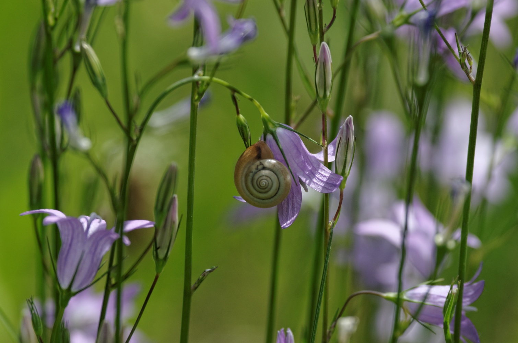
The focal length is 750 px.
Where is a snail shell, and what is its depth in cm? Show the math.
Pixel: (261, 177)
Edges: (248, 147), (274, 205)
Size in the image = √((274 − 248)² + (205 − 147)²) = 64 px
Actual size ≈ 1.2 cm
Distance = focal length × actual size ÷ size in the image = 750 × 1.2 ÷ 64 = 14.1 cm
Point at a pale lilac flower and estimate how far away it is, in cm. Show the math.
Pixel: (82, 245)
Edges: (56, 268), (148, 221)
Size in the image = √((148 − 56)² + (268 − 221)²) = 103 px
Actual size ≈ 2.0 cm
Distance = focal length × actual size ÷ size in the image = 750 × 2.0 ÷ 103 = 14.6 cm
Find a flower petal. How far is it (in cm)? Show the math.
Pixel: (304, 162)
Edges: (268, 134), (334, 190)
Size in the image = √((334 − 268)² + (190 − 134)²) = 87 px
Actual size ≈ 1.7 cm
Distance = focal length × actual size ÷ size in the image = 750 × 1.7 ÷ 87 = 14.7 cm
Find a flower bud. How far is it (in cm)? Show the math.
Pixel: (166, 236)
Edges: (157, 273), (175, 194)
Size in the image = √((175 − 157)² + (273 − 194)²) = 81 px
Actual size ≈ 1.6 cm
Distance = focal length × actual size ÷ size in the image = 750 × 1.6 ÷ 81 = 14.8 cm
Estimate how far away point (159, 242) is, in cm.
14.4
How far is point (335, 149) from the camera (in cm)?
14.5
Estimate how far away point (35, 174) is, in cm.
16.8
